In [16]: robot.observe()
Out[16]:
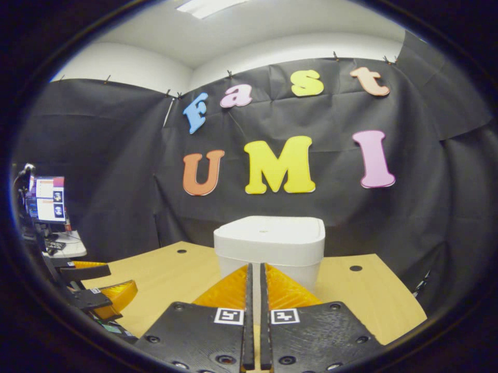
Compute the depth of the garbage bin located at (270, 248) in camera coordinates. 0.237m.
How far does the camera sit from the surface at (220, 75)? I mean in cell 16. 1.147m.
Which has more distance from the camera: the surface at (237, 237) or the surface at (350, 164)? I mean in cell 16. The surface at (350, 164).
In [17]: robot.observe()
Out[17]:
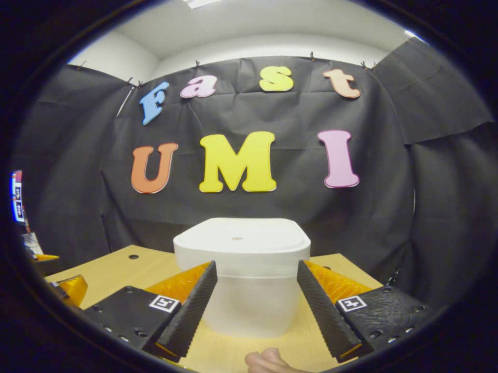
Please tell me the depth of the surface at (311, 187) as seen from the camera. 0.673m.
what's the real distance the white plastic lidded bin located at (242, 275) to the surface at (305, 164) 0.612m.
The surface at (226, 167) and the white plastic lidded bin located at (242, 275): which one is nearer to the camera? The white plastic lidded bin located at (242, 275).
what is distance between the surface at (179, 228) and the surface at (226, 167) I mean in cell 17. 0.402m.
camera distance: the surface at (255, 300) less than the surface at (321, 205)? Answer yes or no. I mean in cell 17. Yes.
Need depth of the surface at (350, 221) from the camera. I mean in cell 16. 0.625m.
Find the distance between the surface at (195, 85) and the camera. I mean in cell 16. 1.270m.
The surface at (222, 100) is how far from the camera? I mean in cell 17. 0.777m.
